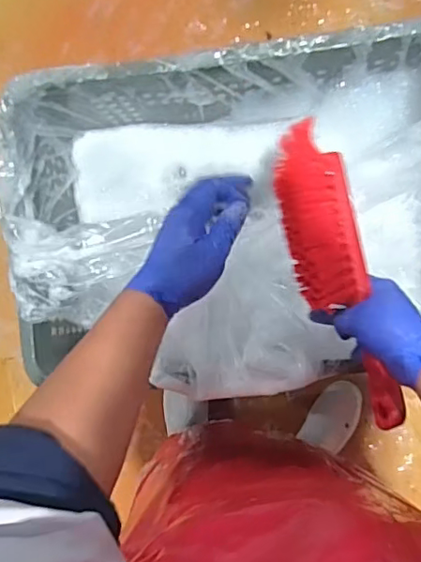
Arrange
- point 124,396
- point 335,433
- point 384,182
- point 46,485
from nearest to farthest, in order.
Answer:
point 46,485, point 124,396, point 384,182, point 335,433

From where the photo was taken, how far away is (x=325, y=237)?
51.1cm

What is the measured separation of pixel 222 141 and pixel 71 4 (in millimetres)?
862

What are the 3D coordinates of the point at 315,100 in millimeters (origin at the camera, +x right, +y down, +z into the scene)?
(129, -218, 704)

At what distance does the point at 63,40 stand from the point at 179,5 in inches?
11.30

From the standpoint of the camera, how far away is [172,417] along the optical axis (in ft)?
4.369

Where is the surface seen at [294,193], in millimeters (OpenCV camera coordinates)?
(77, -78, 519)

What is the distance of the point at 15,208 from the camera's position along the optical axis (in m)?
0.635

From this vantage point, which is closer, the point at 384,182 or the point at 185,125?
the point at 384,182

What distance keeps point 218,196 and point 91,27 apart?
1052 millimetres

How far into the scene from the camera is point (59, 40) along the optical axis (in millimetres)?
1406

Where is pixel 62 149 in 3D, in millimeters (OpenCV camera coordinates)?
(-197, -173, 782)

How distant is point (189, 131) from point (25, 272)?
1.001 feet

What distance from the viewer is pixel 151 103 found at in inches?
27.99

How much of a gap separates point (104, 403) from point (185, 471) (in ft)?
1.043

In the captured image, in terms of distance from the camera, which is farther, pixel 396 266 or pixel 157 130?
pixel 157 130

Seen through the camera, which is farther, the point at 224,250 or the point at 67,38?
the point at 67,38

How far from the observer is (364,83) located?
68.1 centimetres

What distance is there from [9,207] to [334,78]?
398 millimetres

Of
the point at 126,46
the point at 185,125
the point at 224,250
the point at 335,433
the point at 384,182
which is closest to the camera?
the point at 224,250

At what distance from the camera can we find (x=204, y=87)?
0.671 metres

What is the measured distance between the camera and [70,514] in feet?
1.096

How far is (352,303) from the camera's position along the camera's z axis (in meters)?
0.520
